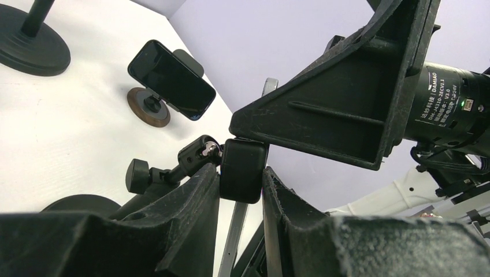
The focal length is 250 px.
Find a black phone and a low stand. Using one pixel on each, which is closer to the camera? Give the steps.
Black phone: pixel (157, 69), depth ≈ 42.5 cm
Low stand: pixel (34, 51), depth ≈ 33.8 cm
Compare the depths: 33.8 < 42.5
Closer to the camera: low stand
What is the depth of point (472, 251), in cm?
3.0
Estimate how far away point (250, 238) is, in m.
0.519
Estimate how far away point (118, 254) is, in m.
0.043
